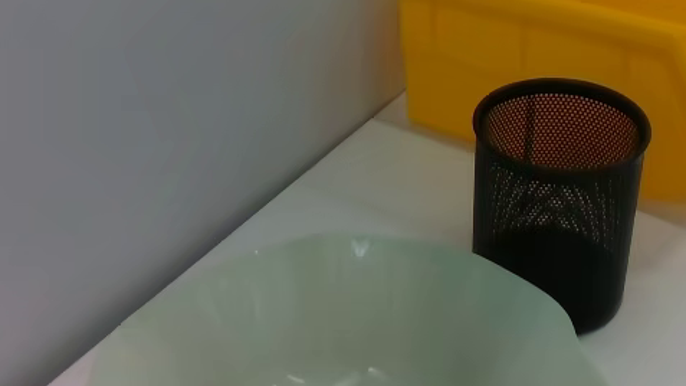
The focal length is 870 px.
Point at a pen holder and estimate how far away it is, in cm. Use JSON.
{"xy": [563, 190], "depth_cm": 38.9}
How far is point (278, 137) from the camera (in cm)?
53.6
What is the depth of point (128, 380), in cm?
36.5
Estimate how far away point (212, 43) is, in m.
0.46
